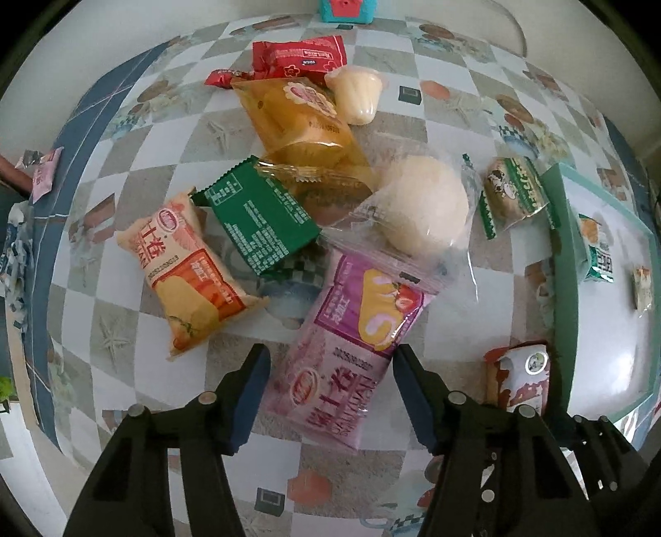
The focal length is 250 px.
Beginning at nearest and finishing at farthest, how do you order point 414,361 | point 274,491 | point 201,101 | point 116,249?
point 414,361
point 274,491
point 116,249
point 201,101

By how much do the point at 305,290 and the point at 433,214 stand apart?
0.081m

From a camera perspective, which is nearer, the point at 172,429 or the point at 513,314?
the point at 172,429

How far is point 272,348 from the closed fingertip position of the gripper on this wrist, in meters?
0.035

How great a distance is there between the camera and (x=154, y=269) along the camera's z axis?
0.110 metres

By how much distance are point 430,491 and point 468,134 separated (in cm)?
27.2

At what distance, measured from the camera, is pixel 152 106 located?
181 millimetres

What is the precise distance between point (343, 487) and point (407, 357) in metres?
0.106

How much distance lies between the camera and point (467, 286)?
14.3 centimetres

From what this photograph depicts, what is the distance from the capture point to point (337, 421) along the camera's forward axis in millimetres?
107

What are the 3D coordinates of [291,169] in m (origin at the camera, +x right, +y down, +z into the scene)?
(-0.021, -0.062, 0.127)

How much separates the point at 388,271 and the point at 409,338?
55 mm

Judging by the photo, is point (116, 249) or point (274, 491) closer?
point (274, 491)

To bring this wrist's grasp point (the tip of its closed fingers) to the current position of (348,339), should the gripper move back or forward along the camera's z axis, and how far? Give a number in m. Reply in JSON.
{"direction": "back", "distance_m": 0.021}

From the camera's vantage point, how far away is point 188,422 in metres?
0.060

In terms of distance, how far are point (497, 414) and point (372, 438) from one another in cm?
8.8

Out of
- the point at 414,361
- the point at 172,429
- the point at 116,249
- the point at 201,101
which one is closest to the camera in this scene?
the point at 172,429

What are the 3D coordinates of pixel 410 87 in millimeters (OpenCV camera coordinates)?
(73, -177, 169)

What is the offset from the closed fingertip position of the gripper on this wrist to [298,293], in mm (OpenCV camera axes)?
(-17, -29, 15)

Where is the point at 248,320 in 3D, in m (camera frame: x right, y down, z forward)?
(-0.048, 0.022, 0.144)

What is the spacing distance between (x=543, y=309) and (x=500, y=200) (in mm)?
87

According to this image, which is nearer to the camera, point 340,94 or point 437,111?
point 340,94

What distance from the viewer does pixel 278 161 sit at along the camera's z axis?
0.413 feet

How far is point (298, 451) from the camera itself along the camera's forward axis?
13.0 centimetres

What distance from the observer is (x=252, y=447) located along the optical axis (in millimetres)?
131

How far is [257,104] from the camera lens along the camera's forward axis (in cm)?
12.4

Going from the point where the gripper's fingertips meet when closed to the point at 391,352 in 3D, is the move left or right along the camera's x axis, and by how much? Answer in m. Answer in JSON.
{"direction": "right", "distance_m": 0.029}
